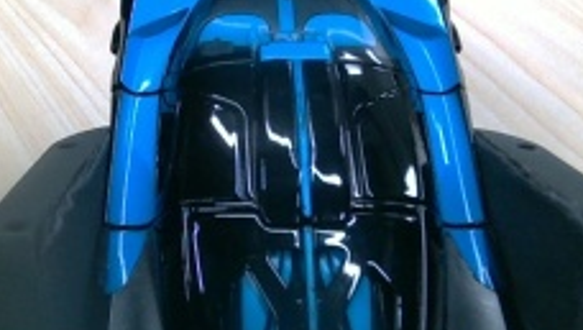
Please tell me the depth of the blue toy car at x=300, y=198 as seen from the camera. -> Maybe 7.2 cm.
Range to the spot at pixel x=320, y=98? -> 7.7 cm.
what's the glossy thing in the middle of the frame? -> It looks like a toy or model car, seen from above.
How far apart, point to point, are the blue toy car at x=300, y=198 and the spot at pixel x=80, y=39? -> It comes to 20.9 cm.
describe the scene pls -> A shiny blue and black model car fills most of the view, sitting on a pale wood-grain surface. Dark gripper fingers come in from the left and right, on either side of the car. Bright reflections show on its glossy black panels.
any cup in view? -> No, no cup in view.
Roughly how far is the spot at pixel x=505, y=126 from the spot at pixel x=441, y=295 in the actual scene? -> I get 15.8 cm.
